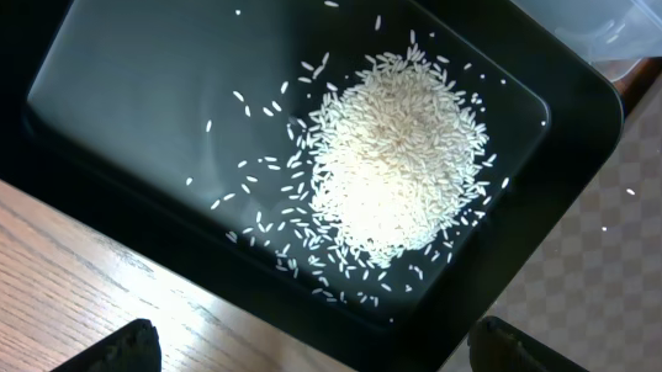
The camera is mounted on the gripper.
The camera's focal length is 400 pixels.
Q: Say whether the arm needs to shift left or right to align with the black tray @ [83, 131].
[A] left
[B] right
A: A
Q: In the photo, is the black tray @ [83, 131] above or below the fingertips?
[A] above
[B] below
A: A
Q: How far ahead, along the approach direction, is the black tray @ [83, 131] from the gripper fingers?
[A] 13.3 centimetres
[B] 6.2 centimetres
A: A
